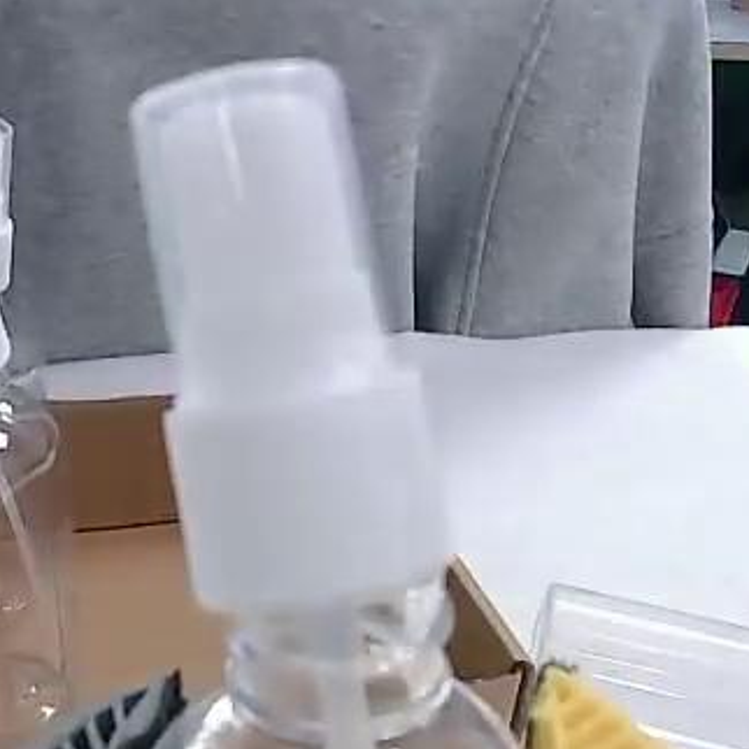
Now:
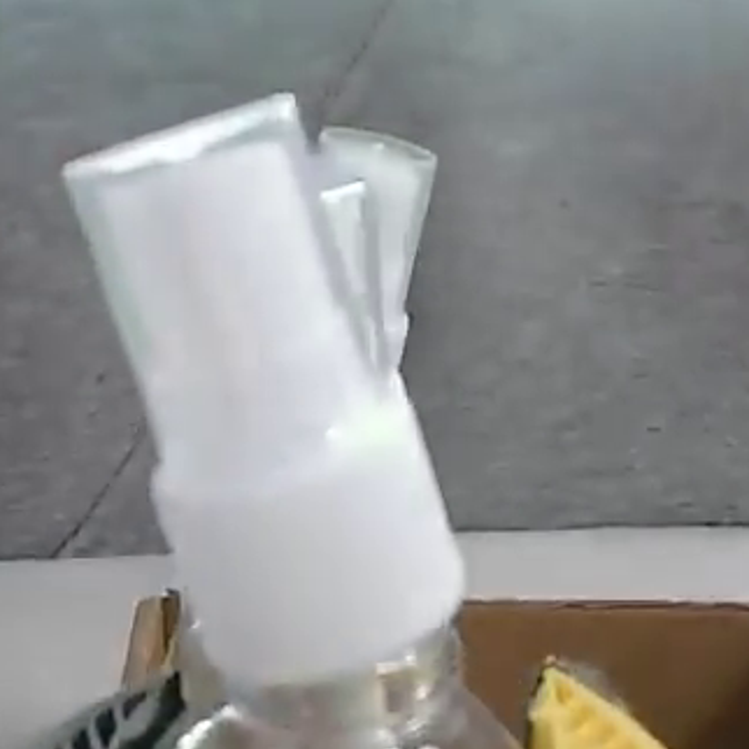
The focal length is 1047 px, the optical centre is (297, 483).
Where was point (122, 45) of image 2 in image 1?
out of view
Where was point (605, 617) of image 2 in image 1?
hidden
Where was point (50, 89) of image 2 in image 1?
out of view
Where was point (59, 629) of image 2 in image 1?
out of view
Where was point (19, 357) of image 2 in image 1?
out of view
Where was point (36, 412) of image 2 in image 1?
out of view
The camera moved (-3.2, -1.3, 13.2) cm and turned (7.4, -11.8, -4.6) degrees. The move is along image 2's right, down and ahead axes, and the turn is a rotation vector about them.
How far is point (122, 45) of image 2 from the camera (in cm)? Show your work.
Same point in image 1: out of view, so can't triangulate
Depth by eye ≈ 27.4 cm
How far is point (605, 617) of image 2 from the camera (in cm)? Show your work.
Same point in image 1: hidden, so can't triangulate
Depth by eye ≈ 23.4 cm
